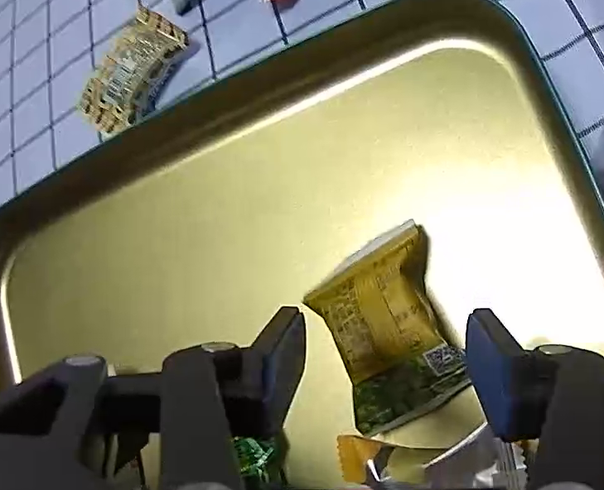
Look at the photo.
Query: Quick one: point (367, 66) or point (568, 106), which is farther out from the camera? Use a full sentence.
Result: Of point (568, 106) and point (367, 66), the one with the larger depth is point (367, 66).
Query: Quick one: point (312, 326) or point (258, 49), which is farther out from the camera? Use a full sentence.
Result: Of point (258, 49) and point (312, 326), the one with the larger depth is point (258, 49).
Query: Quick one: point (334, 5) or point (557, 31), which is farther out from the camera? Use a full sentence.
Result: Of point (557, 31) and point (334, 5), the one with the larger depth is point (334, 5).
